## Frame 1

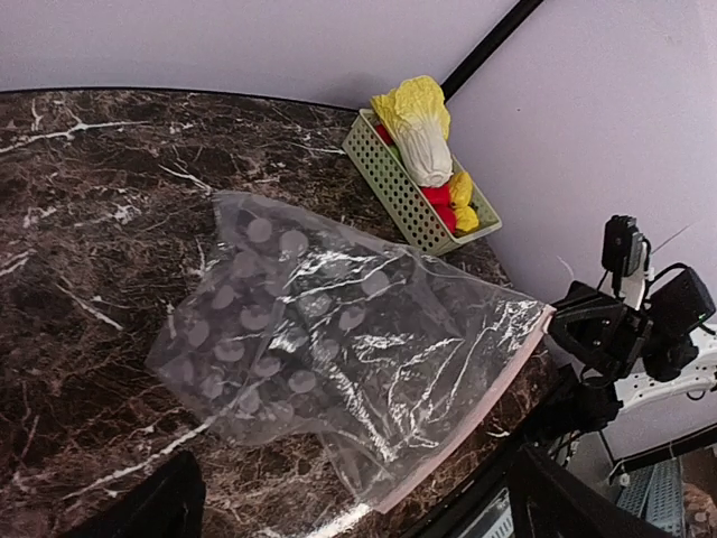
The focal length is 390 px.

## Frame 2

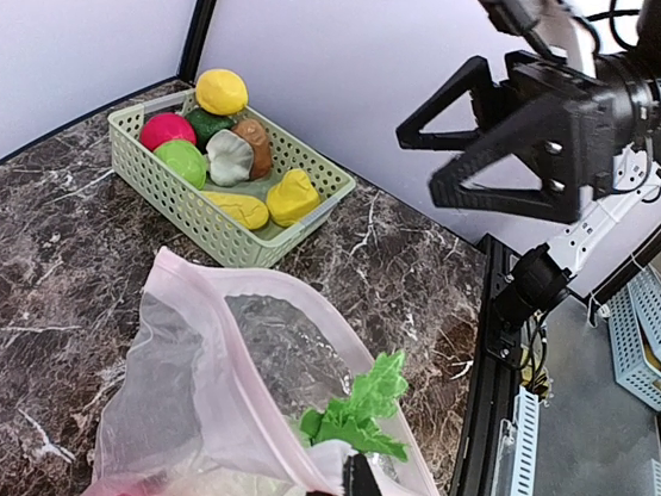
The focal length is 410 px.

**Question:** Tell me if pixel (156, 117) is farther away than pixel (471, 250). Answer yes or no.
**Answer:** No.

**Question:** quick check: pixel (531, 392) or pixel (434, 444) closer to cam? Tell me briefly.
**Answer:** The closer one is pixel (434, 444).

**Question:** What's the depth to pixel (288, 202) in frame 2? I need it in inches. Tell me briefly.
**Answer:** It's roughly 20.9 inches from the lens.

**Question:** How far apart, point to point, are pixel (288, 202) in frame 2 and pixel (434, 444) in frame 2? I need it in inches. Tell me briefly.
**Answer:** Roughly 13.7 inches.

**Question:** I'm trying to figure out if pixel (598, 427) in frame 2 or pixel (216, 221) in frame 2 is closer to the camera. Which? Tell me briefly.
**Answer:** Pixel (216, 221) in frame 2.

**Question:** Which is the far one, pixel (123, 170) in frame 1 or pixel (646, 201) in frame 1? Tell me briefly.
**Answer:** I think pixel (646, 201) in frame 1.

